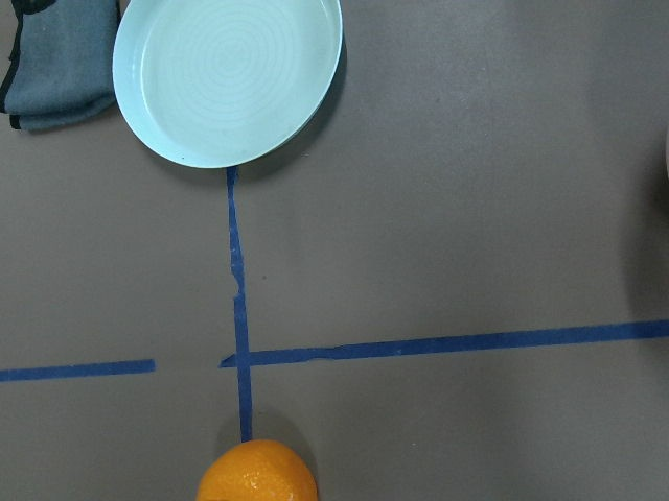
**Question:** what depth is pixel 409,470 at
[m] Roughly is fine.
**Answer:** Pixel 409,470 sits about 0.31 m away.

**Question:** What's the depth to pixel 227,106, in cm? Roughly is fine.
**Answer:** Pixel 227,106 sits about 37 cm away.

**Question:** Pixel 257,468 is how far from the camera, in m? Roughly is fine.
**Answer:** It's about 0.29 m away.

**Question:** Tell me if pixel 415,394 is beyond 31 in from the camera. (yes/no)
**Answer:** no

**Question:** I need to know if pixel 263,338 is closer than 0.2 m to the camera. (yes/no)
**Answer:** no

